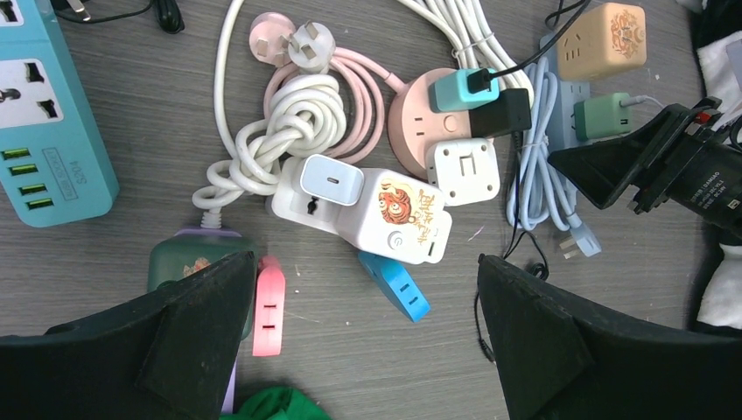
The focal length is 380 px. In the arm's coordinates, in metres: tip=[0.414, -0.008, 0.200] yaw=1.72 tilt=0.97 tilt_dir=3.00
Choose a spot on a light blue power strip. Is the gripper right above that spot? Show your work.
Light blue power strip: pixel (58, 178)
Spot straight below the gripper: (283, 240)
Error right in the picture ≈ -0.142 m
Error up in the picture ≈ 0.040 m
Picture right, in the arm's axes = (cos(yaw), sin(yaw)) = (cos(1.72), sin(1.72)) = (-0.149, 0.989)
Picture up, in the arm's axes = (-sin(yaw), cos(yaw)) = (-0.989, -0.149)
Move = error right × picture right + error up × picture up = -0.142 × (-0.149, 0.989) + 0.040 × (-0.989, -0.149) = (-0.018, -0.146) m
New position = tip + move = (0.414, -0.008) + (-0.018, -0.146) = (0.396, -0.154) m
Length of the move = √((-0.018)² + (-0.146)²) = 0.147 m
Lined up (within 0.02 m)? 0.147 ≥ 0.02, so no
